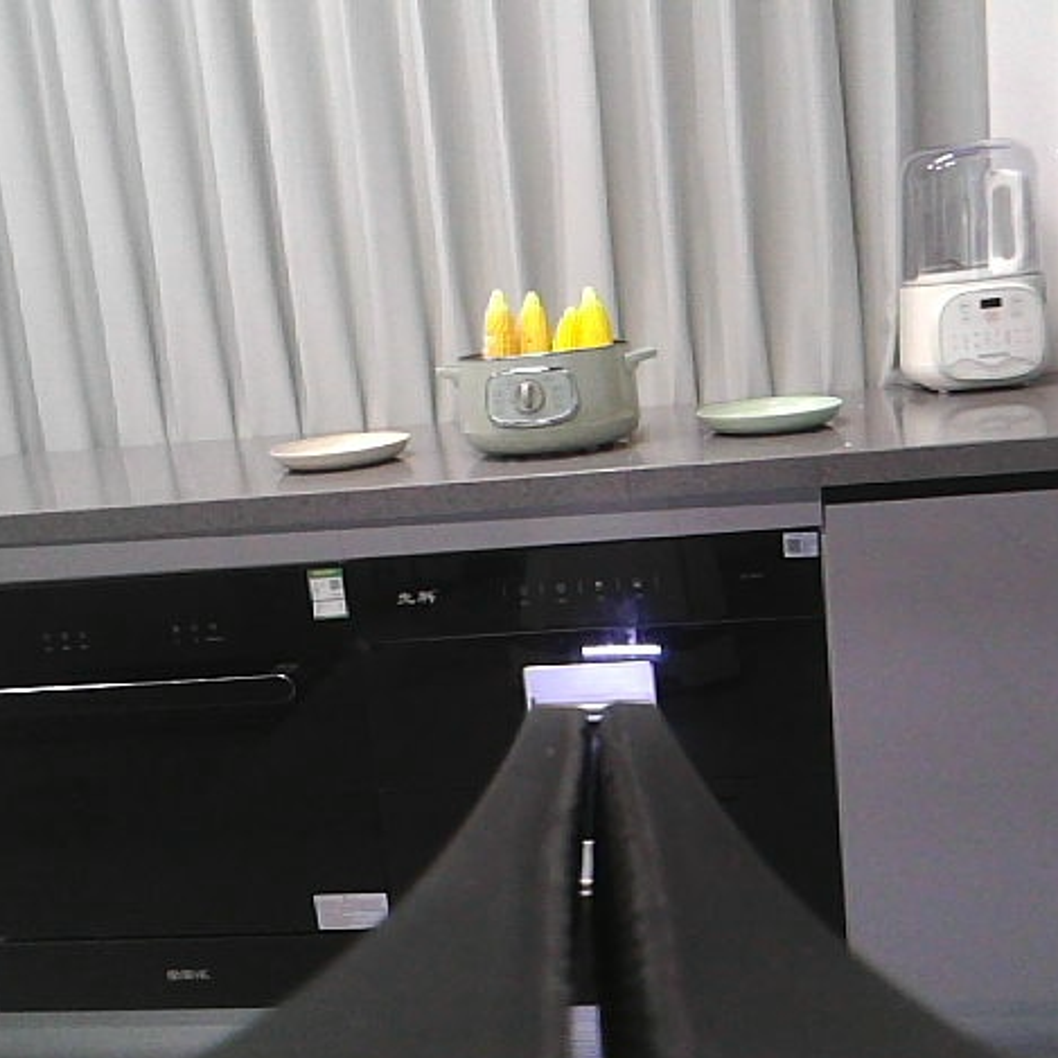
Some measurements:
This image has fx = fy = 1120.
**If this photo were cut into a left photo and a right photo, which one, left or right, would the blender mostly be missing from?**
Left

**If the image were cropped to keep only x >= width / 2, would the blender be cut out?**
No

